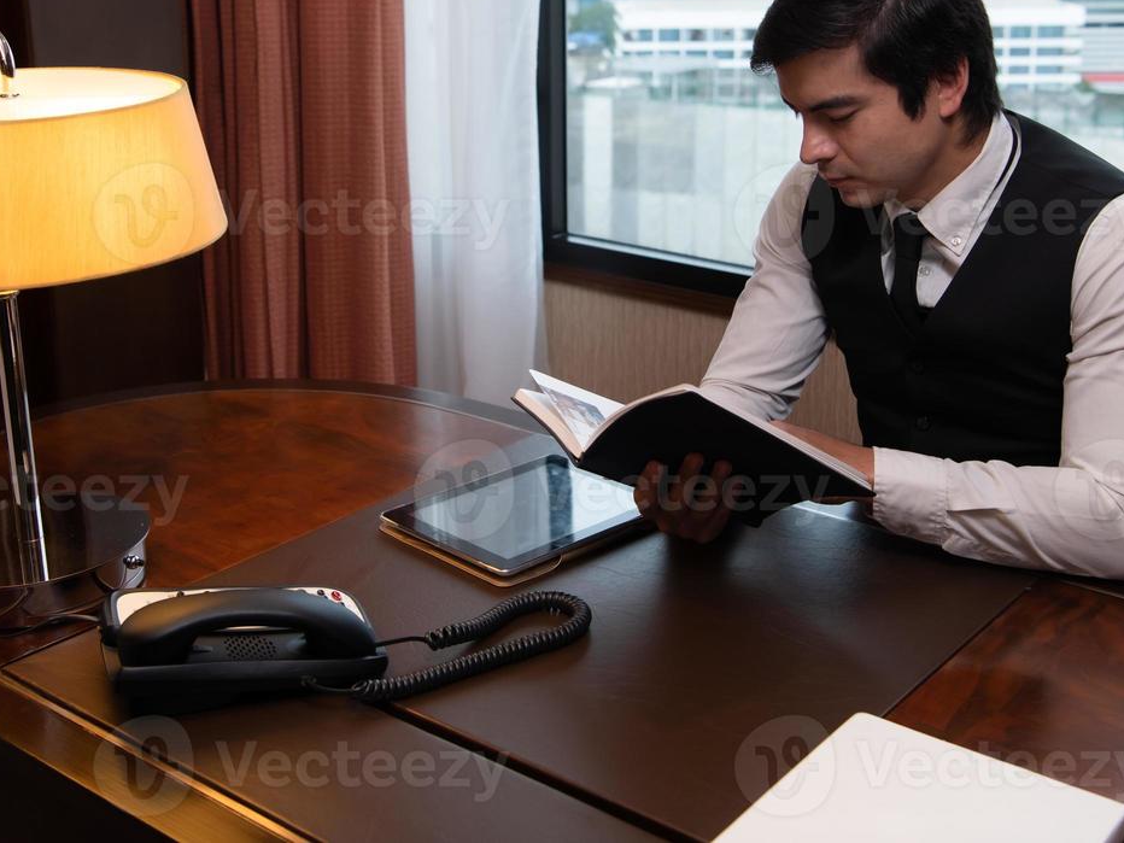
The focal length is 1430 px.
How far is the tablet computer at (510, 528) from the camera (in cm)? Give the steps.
Edges: (379, 518), (642, 523)
Actual size ~ 27.6 cm
Size in the image = sqrt((642 - 379)**2 + (523 - 518)**2) = 263 px
Distance = focal length * actual size / size in the image = 1430 * 27.6 / 263 = 150.1 cm
